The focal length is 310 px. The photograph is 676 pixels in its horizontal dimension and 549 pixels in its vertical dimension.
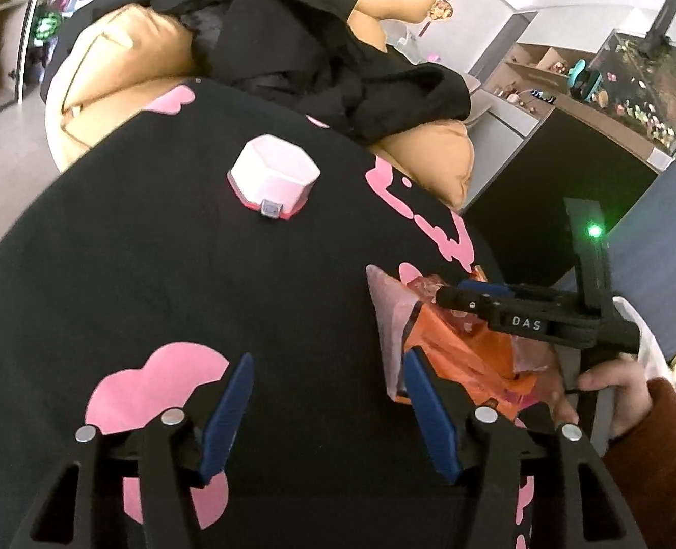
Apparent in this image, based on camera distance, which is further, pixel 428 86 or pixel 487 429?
pixel 428 86

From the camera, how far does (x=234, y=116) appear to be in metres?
0.292

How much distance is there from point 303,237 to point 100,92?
1.164 feet

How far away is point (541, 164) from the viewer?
25.34 inches

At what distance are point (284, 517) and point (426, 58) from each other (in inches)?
102.79

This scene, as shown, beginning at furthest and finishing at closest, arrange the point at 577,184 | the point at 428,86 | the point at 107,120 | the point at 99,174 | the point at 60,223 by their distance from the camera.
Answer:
1. the point at 577,184
2. the point at 428,86
3. the point at 107,120
4. the point at 99,174
5. the point at 60,223

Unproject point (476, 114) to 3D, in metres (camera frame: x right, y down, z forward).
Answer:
(1.212, -1.394, 2.282)

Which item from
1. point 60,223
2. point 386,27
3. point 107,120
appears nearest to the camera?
point 60,223

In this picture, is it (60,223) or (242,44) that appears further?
(242,44)

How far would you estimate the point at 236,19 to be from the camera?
0.320 m

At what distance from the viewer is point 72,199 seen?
13.3 centimetres

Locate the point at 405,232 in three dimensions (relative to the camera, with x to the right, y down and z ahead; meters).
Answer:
(0.075, -0.046, 0.343)

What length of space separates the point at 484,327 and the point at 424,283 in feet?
0.232

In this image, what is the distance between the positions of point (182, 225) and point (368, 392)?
0.153 metres

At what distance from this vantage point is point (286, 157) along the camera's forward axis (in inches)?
9.05

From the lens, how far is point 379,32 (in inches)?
28.56

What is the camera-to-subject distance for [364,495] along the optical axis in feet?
0.440

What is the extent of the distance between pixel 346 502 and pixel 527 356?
0.182 meters

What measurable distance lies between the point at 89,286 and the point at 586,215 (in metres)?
0.301

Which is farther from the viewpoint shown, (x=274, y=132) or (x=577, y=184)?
(x=577, y=184)

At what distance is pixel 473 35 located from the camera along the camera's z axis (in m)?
2.942

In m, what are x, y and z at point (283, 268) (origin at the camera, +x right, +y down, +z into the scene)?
(-0.036, -0.004, 0.204)

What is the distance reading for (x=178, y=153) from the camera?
0.693 feet
